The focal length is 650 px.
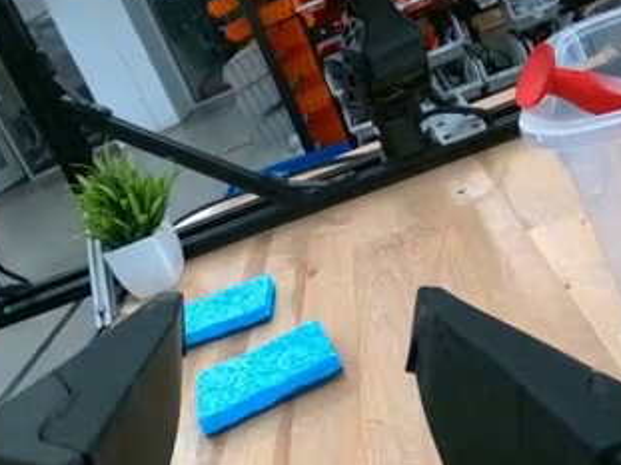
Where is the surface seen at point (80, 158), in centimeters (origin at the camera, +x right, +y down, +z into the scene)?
(-27.2, -8.7, 73.5)

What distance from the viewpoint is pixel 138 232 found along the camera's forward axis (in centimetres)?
68.4

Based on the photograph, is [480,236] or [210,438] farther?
[480,236]

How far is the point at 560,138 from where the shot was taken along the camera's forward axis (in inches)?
10.58

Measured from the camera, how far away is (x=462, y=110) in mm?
745

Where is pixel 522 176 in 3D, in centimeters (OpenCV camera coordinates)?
(19.1, -5.2, 61.7)

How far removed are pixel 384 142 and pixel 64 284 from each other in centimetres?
44.7

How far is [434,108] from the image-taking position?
75.4 cm

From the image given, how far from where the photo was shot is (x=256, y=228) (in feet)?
2.493

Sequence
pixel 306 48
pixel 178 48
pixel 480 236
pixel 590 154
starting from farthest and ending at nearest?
pixel 178 48, pixel 306 48, pixel 480 236, pixel 590 154

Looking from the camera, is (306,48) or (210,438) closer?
(210,438)

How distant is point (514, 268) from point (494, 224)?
79 mm

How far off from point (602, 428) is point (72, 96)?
74.1cm

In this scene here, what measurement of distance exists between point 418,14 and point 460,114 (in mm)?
1645

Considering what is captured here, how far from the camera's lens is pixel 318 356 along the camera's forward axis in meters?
0.442

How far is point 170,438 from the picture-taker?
92 mm

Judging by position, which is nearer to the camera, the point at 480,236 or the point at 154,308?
the point at 154,308

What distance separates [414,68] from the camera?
2.263ft

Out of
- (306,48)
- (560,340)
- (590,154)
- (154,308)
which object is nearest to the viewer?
(154,308)

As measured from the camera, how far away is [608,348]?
37.4 centimetres

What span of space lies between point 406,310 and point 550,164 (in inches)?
8.93

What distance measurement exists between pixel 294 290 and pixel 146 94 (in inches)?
204.82

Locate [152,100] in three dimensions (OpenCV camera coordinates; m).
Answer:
(-1.378, -1.146, 5.464)
